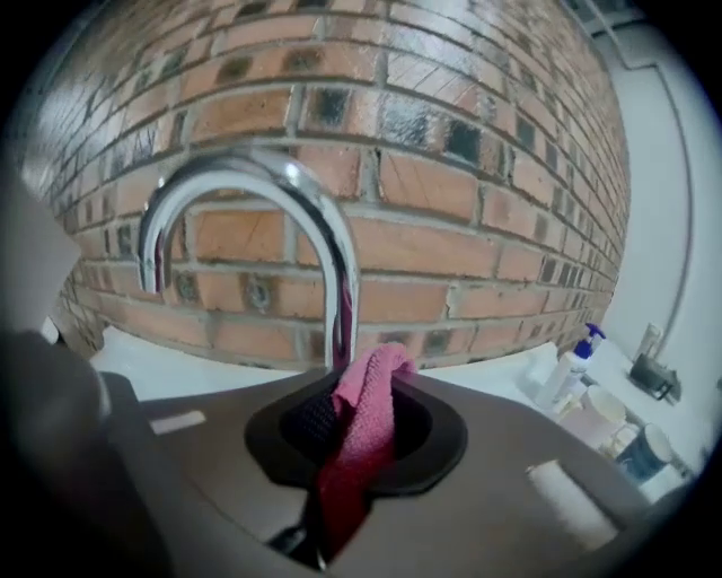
| the spot at (457, 367) z distance from camera | 24 cm |
| less depth (the spot at (370, 247) vs the spot at (500, 327)) | the spot at (370, 247) |
| front-most of the brick wall at (475, 216), the spot at (281, 161) | the spot at (281, 161) |
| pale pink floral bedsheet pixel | not found |
| can see the faucet | YES |
